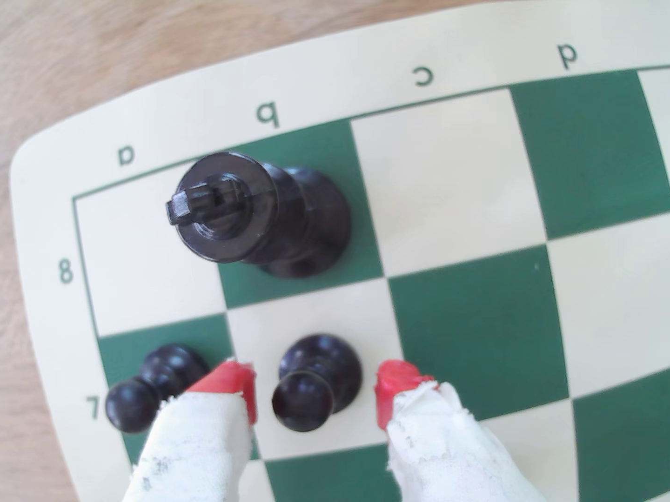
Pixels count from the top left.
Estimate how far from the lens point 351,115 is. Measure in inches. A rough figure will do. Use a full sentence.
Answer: In this image, the depth of point 351,115 is roughly 5 in.
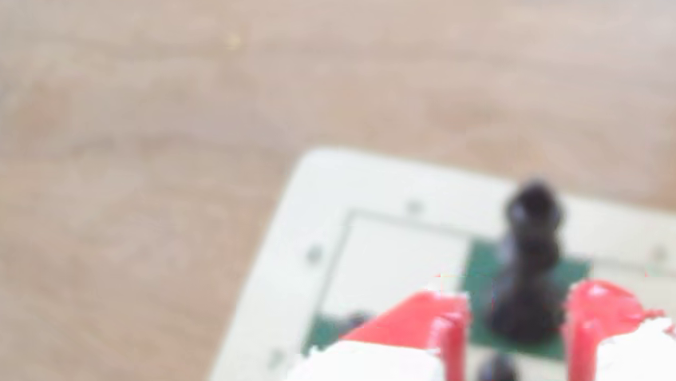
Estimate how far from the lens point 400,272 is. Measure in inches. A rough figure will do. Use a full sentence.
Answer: In this image, the depth of point 400,272 is roughly 11 in.
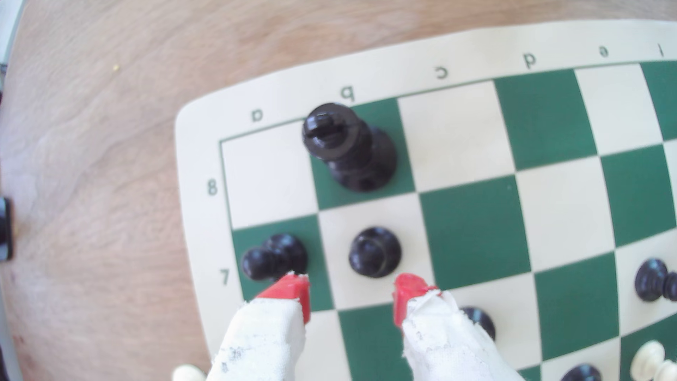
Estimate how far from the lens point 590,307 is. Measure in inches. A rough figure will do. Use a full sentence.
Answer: In this image, the depth of point 590,307 is roughly 6 in.
